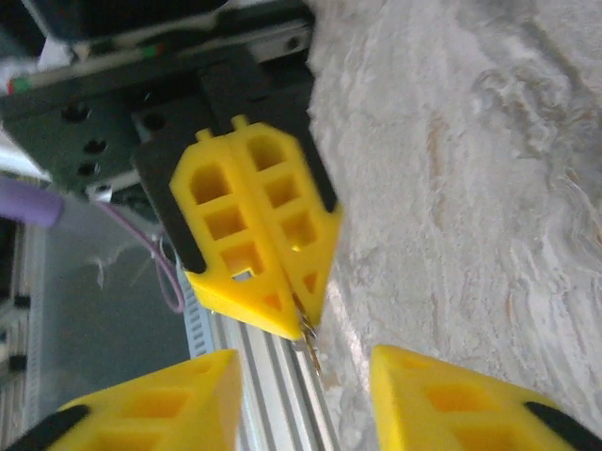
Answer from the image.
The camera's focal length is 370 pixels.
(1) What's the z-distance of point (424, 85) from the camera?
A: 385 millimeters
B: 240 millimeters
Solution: A
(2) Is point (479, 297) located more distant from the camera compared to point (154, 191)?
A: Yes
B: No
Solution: A
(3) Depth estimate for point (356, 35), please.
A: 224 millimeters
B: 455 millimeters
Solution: B
